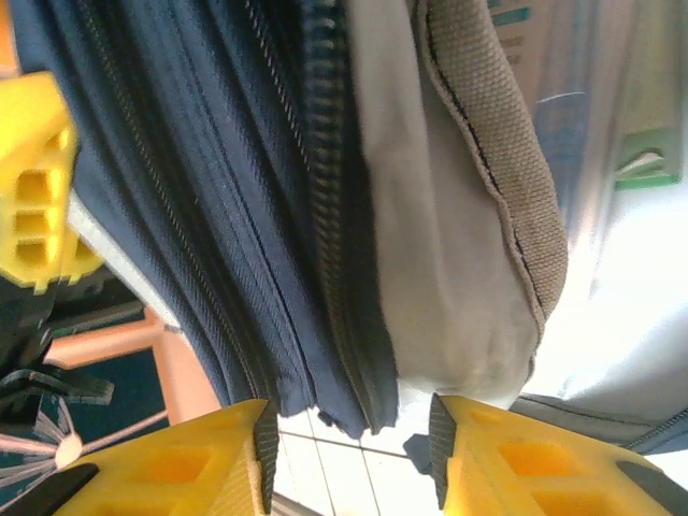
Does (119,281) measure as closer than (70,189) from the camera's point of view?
No

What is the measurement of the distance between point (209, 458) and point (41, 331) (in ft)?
0.410

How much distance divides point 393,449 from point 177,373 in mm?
430

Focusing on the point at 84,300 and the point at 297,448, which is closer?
the point at 84,300

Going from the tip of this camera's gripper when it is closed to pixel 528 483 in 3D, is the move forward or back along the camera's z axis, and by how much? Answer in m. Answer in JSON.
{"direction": "back", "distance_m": 0.035}

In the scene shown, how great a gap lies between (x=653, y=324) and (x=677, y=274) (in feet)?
0.086

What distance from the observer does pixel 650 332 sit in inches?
7.88

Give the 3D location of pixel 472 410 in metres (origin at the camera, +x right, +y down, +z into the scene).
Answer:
(0.025, 0.028, 0.081)

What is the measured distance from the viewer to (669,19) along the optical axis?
0.154m

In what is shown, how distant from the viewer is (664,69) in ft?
0.514

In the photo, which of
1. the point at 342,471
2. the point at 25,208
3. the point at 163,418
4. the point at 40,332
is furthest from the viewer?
the point at 163,418

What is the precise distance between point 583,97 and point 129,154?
172 mm

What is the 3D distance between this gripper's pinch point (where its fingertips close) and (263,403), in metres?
0.021

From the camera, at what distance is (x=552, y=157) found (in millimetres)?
189

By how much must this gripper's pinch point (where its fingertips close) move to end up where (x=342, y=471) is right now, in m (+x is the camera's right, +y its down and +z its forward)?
(-0.003, 0.196, 0.373)

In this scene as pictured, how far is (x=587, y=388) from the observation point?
22.9cm

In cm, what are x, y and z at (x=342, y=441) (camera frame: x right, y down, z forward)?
(-0.1, 19.2, 45.5)

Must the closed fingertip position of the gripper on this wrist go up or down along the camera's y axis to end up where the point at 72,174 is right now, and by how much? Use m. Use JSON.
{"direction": "up", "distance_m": 0.062}

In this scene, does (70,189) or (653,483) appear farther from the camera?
(70,189)

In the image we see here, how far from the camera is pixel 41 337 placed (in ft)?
0.519

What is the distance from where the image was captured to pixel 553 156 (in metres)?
0.188

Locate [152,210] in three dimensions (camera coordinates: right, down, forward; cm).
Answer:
(-4.6, -1.3, 10.2)

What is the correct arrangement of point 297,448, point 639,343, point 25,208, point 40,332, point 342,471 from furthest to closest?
point 297,448 > point 342,471 > point 639,343 > point 40,332 > point 25,208

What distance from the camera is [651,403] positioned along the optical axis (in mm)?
203

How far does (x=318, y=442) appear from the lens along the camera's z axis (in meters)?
0.501

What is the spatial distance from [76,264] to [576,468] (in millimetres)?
156

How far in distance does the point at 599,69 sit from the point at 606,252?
88mm
